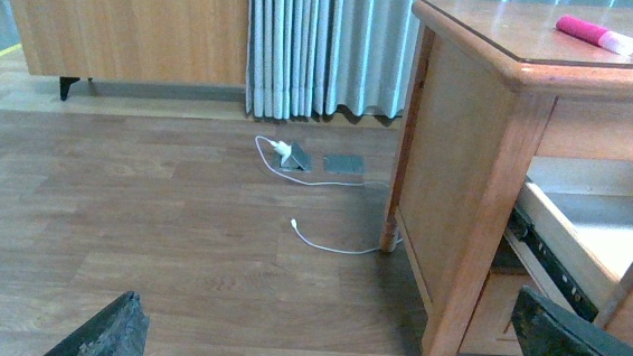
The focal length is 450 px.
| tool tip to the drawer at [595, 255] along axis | 23.1 centimeters |
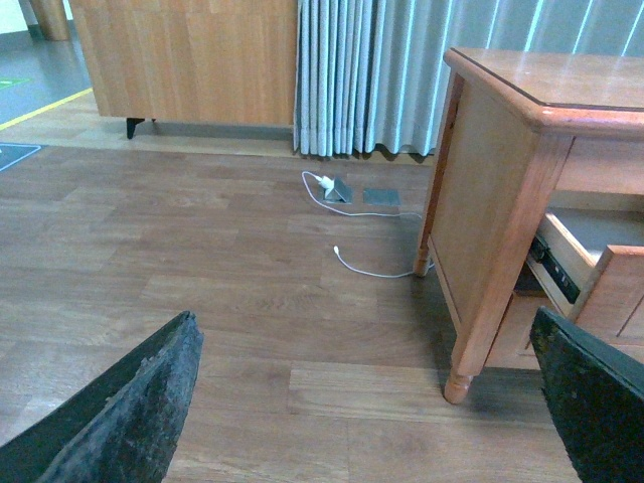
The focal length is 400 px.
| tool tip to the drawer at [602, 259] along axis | 23.8 centimeters |
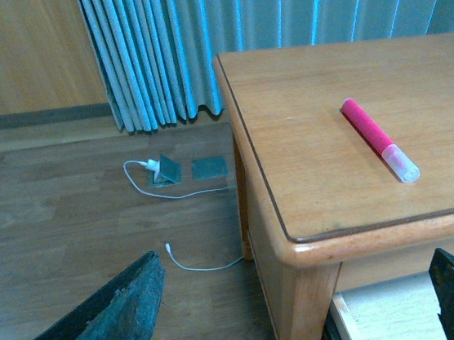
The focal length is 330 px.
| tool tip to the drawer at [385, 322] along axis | 17.9 centimeters |
